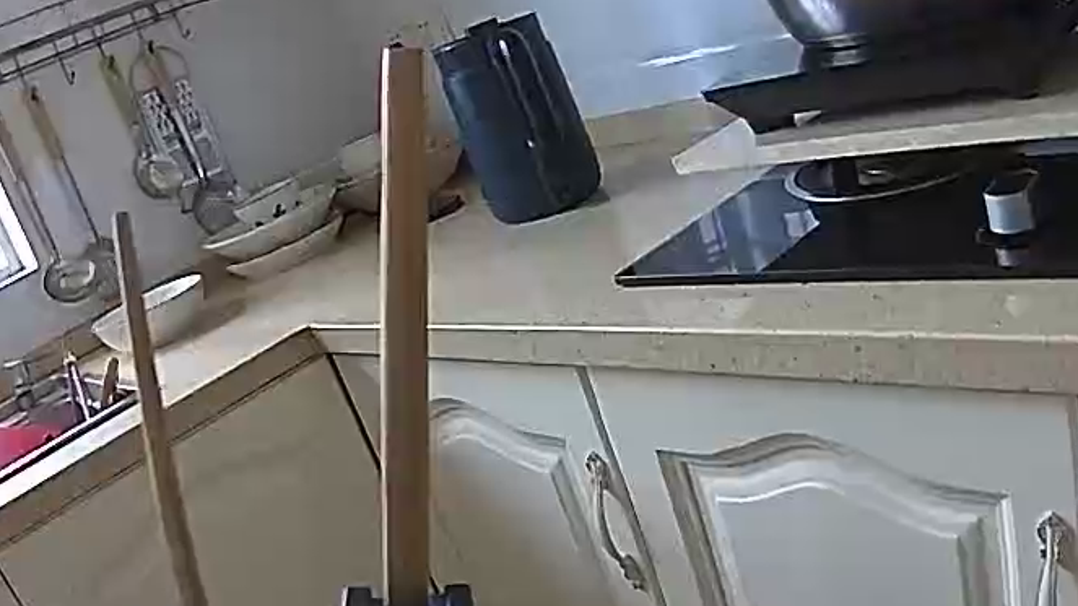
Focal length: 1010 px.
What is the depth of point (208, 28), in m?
1.595
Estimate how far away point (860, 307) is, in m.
0.575
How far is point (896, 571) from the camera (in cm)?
61.2
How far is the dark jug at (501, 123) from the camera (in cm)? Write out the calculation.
Real size ~ 13.6 cm
Edges: (461, 140), (572, 96)
Size in the image = sqrt((572 - 461)**2 + (140 - 96)**2) = 119 px
Depth = focal length * real size / size in the image = 1010 * 13.6 / 119 = 115.4 cm
